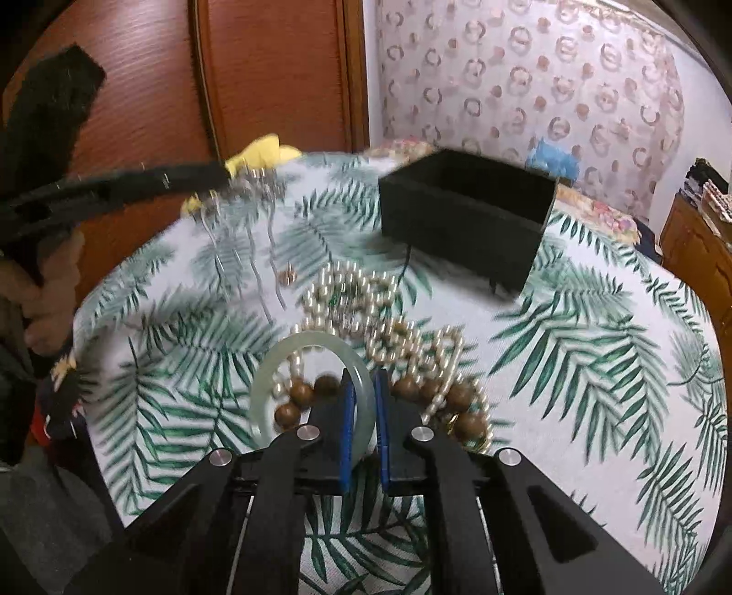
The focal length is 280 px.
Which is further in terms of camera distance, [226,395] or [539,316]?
[539,316]

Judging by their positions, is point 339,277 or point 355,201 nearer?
point 339,277

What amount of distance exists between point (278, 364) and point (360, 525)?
91 mm

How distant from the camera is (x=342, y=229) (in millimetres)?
255

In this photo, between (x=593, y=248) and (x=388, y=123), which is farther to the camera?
(x=388, y=123)

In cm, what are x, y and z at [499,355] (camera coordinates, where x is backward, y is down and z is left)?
(-15.4, 2.8, -8.1)

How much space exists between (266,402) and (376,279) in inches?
4.35

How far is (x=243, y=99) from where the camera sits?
721mm

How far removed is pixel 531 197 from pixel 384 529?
0.962 feet

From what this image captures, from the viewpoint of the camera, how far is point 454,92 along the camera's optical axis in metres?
1.503

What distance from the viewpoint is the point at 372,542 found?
9.3cm

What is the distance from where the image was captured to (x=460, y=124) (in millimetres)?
1663

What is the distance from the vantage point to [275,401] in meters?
0.142

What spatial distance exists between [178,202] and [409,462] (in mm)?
1006

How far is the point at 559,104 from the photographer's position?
1.129 meters

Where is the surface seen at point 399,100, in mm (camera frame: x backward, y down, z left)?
(-1771, -1650, -273)

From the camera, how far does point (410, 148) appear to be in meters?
1.254
